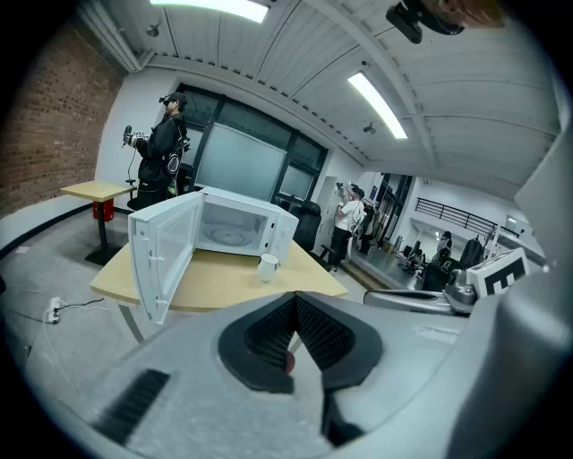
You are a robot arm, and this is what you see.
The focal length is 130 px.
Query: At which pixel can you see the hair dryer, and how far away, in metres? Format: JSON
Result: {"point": null, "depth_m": null}
Query: Point to the cup. Format: JSON
Result: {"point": [267, 266]}
